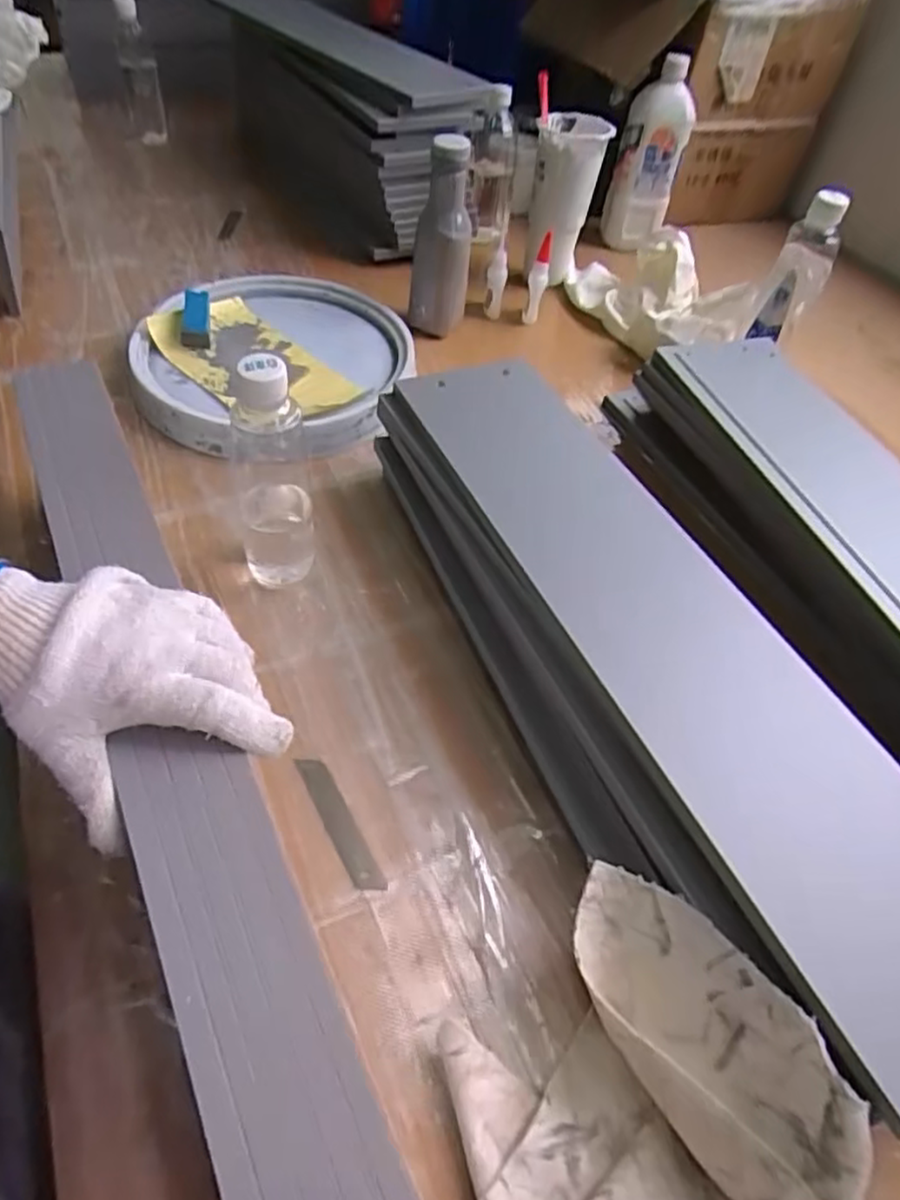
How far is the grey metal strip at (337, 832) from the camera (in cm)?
45.2
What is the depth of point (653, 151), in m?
0.898
